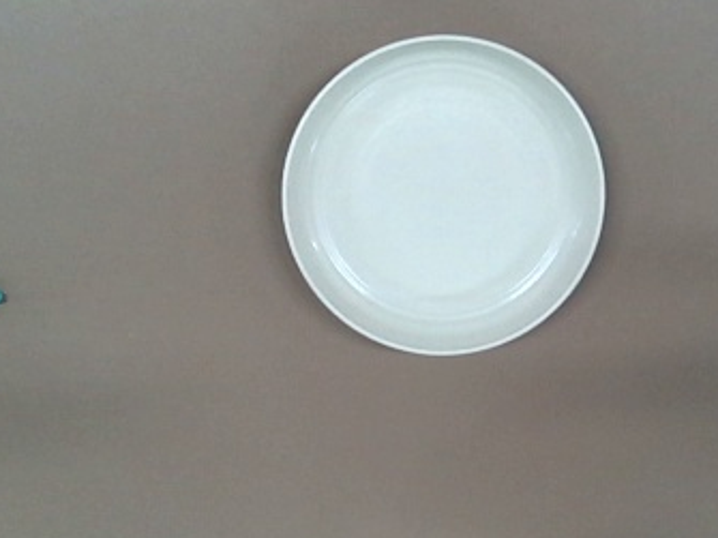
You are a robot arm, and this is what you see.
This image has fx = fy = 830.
Tell me the distance between point <148, 371> and point <234, 136>.
(A) 17.3 centimeters
(B) 12.0 centimeters
(A)

quick q: the beige plate at <446, 198> under 100 centimeters from the cam?
(A) Yes
(B) No
(A)

How far off is point <148, 371> from whoever took this picture?
(A) 57.7 centimeters
(B) 85.2 centimeters
(C) 26.4 centimeters
(D) 39.1 centimeters
(A)

